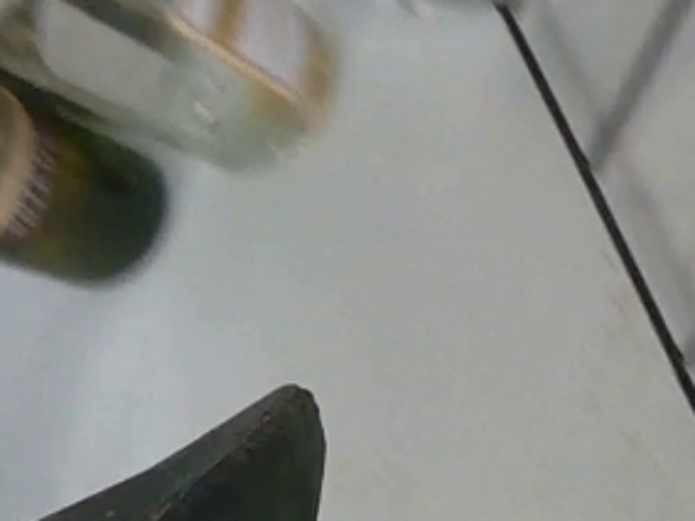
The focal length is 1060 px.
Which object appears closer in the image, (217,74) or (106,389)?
(217,74)

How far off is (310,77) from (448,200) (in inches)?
3.57

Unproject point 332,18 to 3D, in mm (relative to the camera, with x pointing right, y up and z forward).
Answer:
(-5, 116, 520)

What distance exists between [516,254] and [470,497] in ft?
0.322

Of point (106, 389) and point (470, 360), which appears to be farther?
point (106, 389)

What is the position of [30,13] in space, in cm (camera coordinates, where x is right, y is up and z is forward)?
(-11.7, 9.4, 43.5)

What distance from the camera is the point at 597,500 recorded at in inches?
14.84

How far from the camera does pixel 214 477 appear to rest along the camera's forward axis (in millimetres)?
112

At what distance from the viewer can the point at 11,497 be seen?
1.825 feet

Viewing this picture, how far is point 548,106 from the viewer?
0.435 m

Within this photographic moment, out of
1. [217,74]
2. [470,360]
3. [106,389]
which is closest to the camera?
[470,360]

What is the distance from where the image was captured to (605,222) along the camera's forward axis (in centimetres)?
40.4

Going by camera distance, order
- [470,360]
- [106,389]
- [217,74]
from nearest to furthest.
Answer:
1. [470,360]
2. [217,74]
3. [106,389]

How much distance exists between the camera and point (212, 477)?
0.366ft

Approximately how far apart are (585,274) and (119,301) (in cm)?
24.8

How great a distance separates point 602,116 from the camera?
0.419m

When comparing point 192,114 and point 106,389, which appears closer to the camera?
point 192,114

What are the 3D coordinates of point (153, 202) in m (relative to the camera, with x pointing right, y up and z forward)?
(-0.090, 0.027, 0.537)

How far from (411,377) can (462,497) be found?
0.056 metres

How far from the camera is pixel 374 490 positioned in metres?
0.435

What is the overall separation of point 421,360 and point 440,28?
0.498ft

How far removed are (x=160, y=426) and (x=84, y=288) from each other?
0.095m

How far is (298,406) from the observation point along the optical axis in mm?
143
